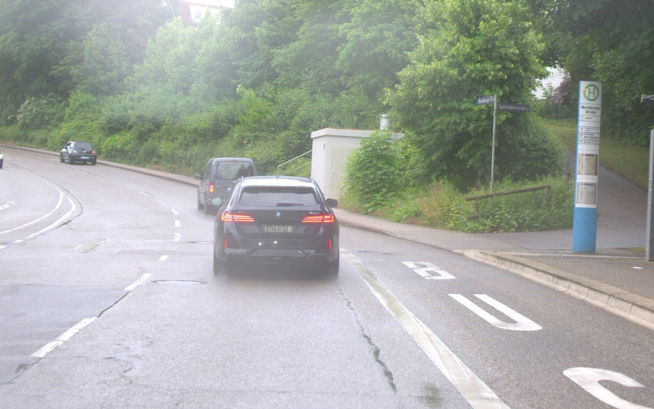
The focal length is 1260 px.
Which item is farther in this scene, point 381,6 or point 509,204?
point 381,6

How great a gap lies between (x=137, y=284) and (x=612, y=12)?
35.2 feet

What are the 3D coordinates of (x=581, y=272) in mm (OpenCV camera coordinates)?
(3838, 1015, 19015)

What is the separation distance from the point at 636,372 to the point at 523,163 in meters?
27.2

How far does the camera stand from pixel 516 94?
119 feet

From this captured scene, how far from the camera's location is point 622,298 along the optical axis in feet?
49.1

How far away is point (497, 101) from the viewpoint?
3344 cm

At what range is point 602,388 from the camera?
9.55m

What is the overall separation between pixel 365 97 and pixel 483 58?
20.9 metres

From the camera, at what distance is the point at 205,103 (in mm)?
79048

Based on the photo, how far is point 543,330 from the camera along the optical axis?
13.1 m

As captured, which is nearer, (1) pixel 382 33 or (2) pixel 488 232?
(2) pixel 488 232

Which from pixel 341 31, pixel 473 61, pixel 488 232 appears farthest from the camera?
pixel 341 31

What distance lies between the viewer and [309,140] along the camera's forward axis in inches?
2215

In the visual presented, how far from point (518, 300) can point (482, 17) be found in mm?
21699

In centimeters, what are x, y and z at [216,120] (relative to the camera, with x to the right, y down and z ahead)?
(-570, -433, 6551)

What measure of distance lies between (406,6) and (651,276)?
39.9m

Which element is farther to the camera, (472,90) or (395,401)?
(472,90)

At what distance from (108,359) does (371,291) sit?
7.16 metres

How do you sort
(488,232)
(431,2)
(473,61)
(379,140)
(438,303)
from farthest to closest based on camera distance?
(431,2) → (379,140) → (473,61) → (488,232) → (438,303)

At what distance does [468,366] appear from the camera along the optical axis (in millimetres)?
10685

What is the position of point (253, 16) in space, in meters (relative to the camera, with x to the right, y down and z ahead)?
(-4.37, -11.20, 75.58)

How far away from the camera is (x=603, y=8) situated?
76.7ft
